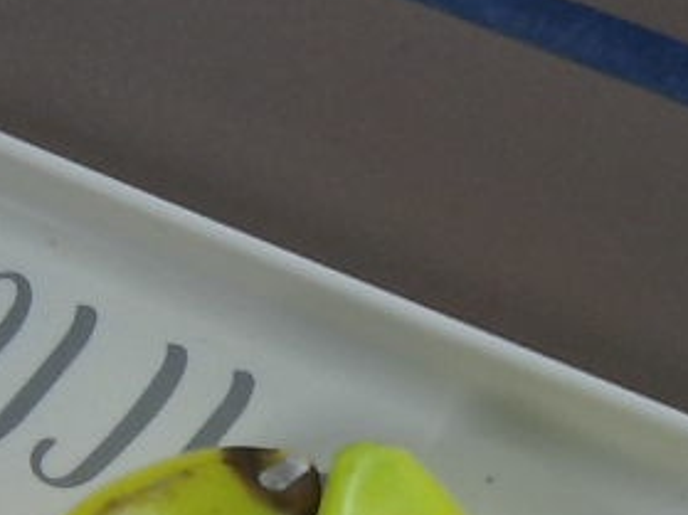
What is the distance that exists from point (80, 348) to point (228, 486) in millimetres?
44

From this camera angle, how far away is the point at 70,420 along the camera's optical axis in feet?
0.622

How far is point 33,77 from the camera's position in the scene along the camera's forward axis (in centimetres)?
20.5

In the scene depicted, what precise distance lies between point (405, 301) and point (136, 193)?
0.155 feet

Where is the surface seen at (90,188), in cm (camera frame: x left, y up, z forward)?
(4.1, 1.1, 19.3)

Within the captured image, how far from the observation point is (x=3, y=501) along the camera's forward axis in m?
0.188

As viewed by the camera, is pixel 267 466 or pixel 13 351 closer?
pixel 267 466

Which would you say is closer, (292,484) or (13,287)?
(292,484)

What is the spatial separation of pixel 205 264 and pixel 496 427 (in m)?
0.054

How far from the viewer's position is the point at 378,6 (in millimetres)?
200

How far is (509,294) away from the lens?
18.7 cm

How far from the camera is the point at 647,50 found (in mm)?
193

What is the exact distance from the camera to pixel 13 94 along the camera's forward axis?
0.671 ft

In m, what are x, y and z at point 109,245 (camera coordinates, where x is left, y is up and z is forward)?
(0.039, 0.002, 0.194)

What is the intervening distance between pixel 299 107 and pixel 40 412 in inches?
2.62

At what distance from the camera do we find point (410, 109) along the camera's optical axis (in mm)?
196

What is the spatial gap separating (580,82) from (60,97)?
88mm

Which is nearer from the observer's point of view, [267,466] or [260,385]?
[267,466]

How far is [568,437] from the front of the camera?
17.9cm

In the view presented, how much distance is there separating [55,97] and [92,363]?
47mm

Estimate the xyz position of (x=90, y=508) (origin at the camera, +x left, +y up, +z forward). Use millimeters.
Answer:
(36, -36, 162)
